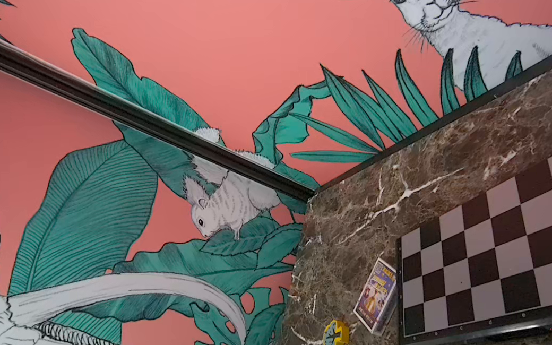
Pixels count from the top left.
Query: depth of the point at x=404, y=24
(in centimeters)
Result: 46.9 centimeters
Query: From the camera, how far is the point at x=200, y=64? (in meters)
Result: 0.645 meters
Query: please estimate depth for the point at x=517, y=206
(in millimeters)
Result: 337 millimeters
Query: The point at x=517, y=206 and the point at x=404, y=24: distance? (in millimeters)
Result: 252 millimeters
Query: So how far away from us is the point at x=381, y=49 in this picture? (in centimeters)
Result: 51.0 centimeters
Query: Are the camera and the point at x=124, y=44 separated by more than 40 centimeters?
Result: yep
